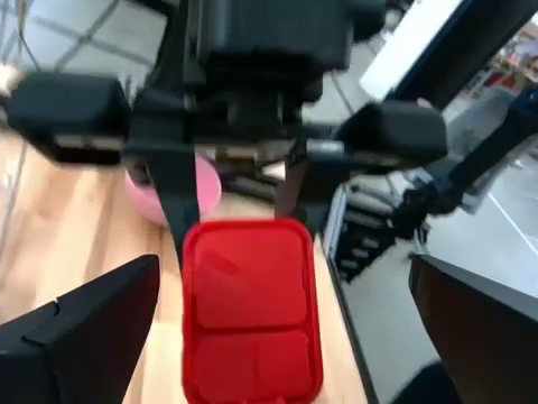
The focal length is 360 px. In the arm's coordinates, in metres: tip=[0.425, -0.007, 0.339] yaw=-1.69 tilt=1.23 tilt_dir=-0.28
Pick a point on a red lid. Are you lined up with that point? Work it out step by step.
Red lid: pixel (252, 340)
Where the gripper would land if lowered vertically: (256, 307)
Error right in the image ≈ 0.001 m
Error up in the image ≈ -0.008 m
Image right, in the arm's axes = (cos(yaw), sin(yaw)) = (cos(-1.69), sin(-1.69)) = (-0.119, -0.993)
Image up, in the arm's axes = (-sin(yaw), cos(yaw)) = (0.993, -0.119)
Move = error right * image right + error up * image up = 0.001 * (-0.119, -0.993) + (-0.008) * (0.993, -0.119) = (-0.008, 0.000) m
New position = tip + move = (0.425, -0.007) + (-0.008, 0.000) = (0.417, -0.007) m
Length of the move = sqrt((-0.008)^2 + 0.000^2) = 0.008 m
Lined up (within 0.02 m)? 0.008 < 0.02, so yes
